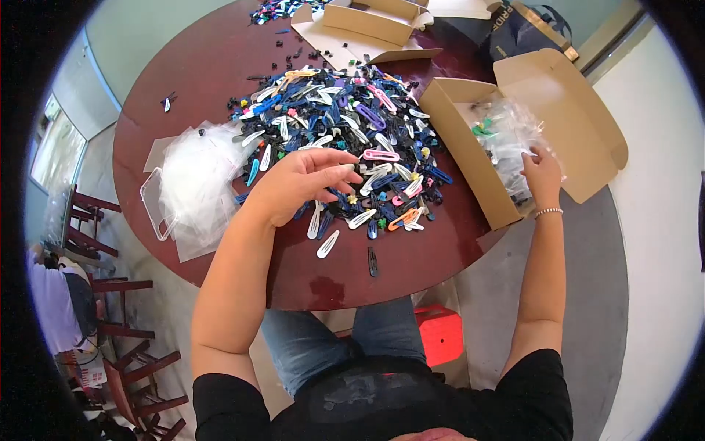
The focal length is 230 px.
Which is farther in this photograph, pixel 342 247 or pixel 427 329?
pixel 427 329

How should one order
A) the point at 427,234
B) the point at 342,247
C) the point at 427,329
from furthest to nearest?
the point at 427,329, the point at 427,234, the point at 342,247

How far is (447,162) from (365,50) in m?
0.38

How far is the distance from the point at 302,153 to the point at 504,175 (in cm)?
41.0

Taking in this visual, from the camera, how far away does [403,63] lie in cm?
57.7

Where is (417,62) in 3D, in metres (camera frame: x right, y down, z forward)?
(0.146, -0.507, 0.586)

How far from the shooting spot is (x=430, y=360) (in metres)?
0.97

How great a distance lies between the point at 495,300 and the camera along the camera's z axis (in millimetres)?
937

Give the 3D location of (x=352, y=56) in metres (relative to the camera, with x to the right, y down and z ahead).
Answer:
(-0.050, -0.422, 0.467)

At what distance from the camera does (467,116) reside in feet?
1.67

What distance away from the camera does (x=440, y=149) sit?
0.43 metres

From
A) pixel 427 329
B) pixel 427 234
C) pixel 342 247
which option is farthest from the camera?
pixel 427 329

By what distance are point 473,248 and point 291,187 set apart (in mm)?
347

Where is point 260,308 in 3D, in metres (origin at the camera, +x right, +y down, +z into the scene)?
(-0.147, 0.115, 0.256)

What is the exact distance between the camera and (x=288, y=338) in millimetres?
449

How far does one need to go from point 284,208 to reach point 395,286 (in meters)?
0.20

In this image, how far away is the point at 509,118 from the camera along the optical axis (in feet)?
1.46

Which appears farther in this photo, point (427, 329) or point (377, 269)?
point (427, 329)

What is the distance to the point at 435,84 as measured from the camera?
1.245 feet

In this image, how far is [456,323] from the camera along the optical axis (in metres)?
0.92

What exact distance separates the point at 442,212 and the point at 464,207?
0.06 metres

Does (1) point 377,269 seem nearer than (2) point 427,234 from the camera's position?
Yes

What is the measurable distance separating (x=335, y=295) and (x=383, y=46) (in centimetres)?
64.0
